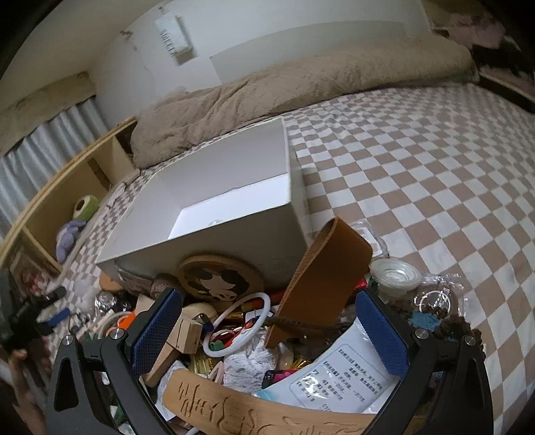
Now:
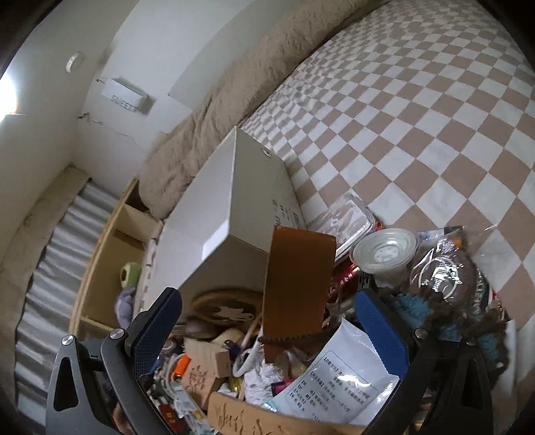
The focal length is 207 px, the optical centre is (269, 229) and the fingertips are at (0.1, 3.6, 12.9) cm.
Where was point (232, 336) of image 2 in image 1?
[206, 311]
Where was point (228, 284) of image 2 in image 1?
[234, 253]
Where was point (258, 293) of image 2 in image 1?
[259, 273]
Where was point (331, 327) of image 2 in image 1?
[343, 324]
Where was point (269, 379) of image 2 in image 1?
[261, 366]
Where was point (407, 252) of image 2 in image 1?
[413, 281]
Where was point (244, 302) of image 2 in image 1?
[243, 277]
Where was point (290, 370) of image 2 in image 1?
[279, 361]
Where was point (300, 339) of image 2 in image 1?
[312, 329]
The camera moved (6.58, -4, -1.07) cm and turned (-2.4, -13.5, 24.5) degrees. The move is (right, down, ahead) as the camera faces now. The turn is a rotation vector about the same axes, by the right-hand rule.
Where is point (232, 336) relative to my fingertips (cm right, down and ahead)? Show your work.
In image 1: (206, 311)
Lens distortion: noticeable, but triangulation still works here
Without the rotation = (206, 311) rotated by (2.4, 13.5, -24.5) degrees = (292, 307)
Disparity in x = 292 - 232 = 60 px
Pixels from centre = 292 - 269 = 23 px
Depth = (focal length * move right - pixels from centre * move ahead) / disparity = (207 * 6.58 - 23 * (-1.07)) / 60 = (1362.06 - (-24.61)) / 60 = 1386.67 / 60 = 23.1 cm
Right of the camera ≈ -4.6 cm
Down from the camera ≈ 13.4 cm
From the fingertips = (right, down, depth) - fingertips = (-4.6, 13.4, 23.1) - (0.1, 3.6, 12.9) = (-4.7, 9.8, 10.2) cm
Between the fingers? no
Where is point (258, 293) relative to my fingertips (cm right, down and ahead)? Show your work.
In image 1: (259, 273)
Lens distortion: small
Without the rotation = (259, 273) rotated by (2.4, 13.5, -24.5) degrees = (325, 255)
Disparity in x = 325 - 258 = 67 px
Pixels from centre = 325 - 269 = 56 px
Depth = (focal length * move right - pixels from centre * move ahead) / disparity = (207 * 6.58 - 56 * (-1.07)) / 67 = (1362.06 - (-59.92)) / 67 = 1421.98 / 67 = 21.2 cm
Right of the camera ≈ -1.1 cm
Down from the camera ≈ 6.8 cm
From the fingertips = (right, down, depth) - fingertips = (-1.1, 6.8, 21.2) - (0.1, 3.6, 12.9) = (-1.2, 3.2, 8.3) cm
Between the fingers? no
